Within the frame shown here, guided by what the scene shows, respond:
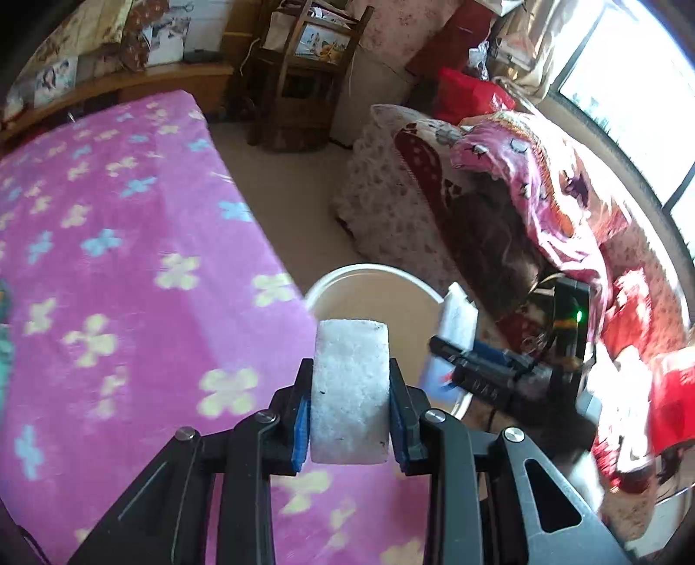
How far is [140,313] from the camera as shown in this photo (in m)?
0.154

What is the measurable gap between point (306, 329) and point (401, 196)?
604 mm

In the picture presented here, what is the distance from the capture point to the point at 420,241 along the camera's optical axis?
684mm

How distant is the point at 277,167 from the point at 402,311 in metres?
0.987

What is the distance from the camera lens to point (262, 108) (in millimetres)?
988

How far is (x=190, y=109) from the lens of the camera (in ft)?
1.135

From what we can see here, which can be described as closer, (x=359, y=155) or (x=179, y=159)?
(x=179, y=159)

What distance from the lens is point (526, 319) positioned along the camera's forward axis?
497mm

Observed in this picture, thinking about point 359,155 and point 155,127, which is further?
point 359,155

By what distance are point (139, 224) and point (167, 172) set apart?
95 mm

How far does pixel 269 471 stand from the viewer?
0.206 feet

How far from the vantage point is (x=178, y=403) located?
13.6 cm

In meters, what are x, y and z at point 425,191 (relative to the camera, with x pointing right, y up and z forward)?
(0.193, 0.264, 0.601)

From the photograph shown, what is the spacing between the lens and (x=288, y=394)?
0.093 metres

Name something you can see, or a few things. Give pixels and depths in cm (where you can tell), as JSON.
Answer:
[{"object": "white foam block", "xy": [350, 390], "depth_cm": 9.9}, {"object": "box", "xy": [455, 322]}, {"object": "pink flowered cloth", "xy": [109, 261]}, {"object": "cream round bin", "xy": [369, 296], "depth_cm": 43.3}, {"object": "wooden chair", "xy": [300, 64]}]

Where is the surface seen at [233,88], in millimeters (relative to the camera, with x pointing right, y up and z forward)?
(-644, 1192, 1063)

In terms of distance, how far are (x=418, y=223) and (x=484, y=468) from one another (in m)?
0.675

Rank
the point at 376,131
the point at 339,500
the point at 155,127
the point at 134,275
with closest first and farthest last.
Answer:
the point at 339,500 → the point at 134,275 → the point at 155,127 → the point at 376,131
